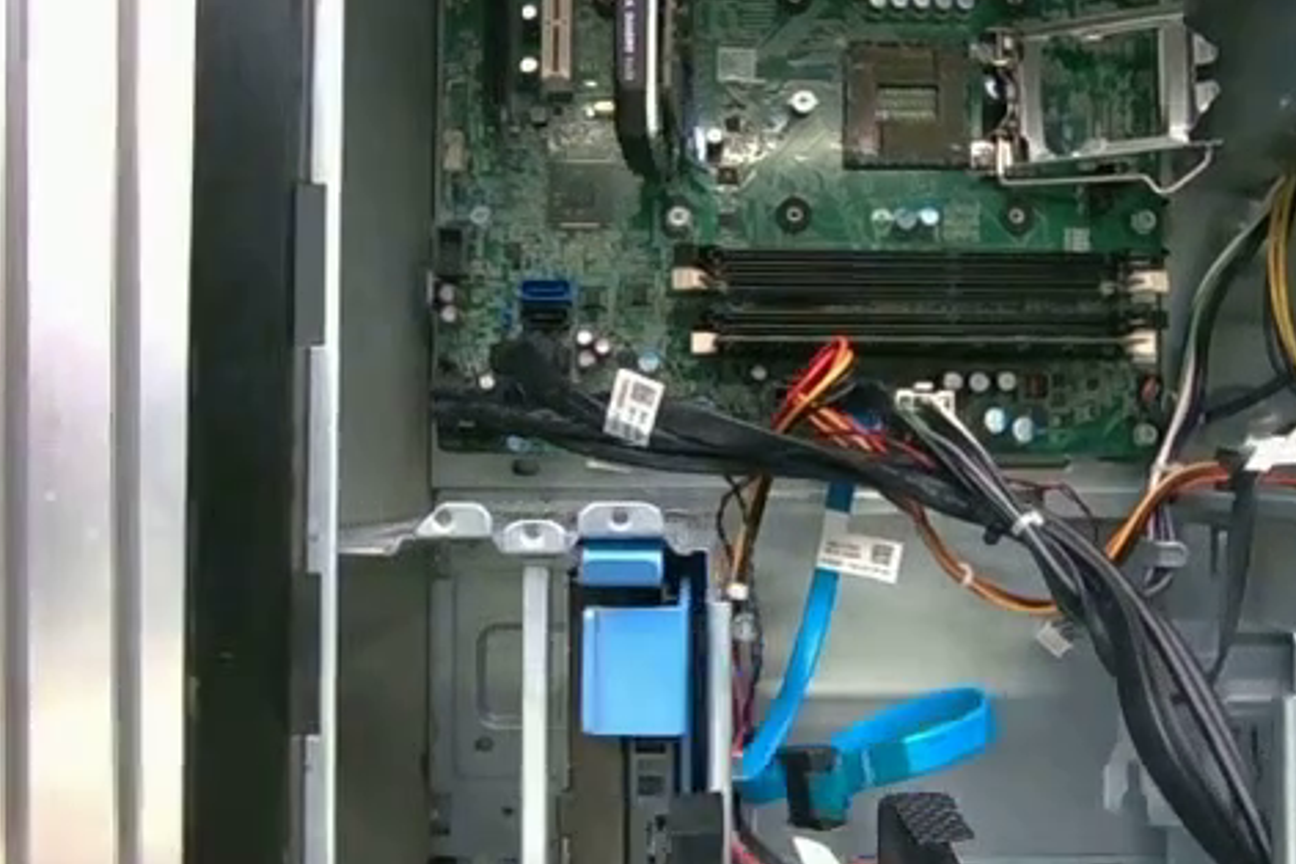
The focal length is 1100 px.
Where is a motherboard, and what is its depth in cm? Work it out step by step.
Pixel: (818, 48)
Edges: (443, 88), (1189, 110)
Size in the image = √((1189 − 443)² + (110 − 88)²) = 746 px
Actual size ≈ 24.4 cm
Distance from the camera = focal length × actual size ÷ size in the image = 1100 × 24.4 ÷ 746 = 36.0 cm
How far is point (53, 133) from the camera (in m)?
0.39
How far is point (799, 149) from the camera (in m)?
0.37
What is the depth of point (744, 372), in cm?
36.3
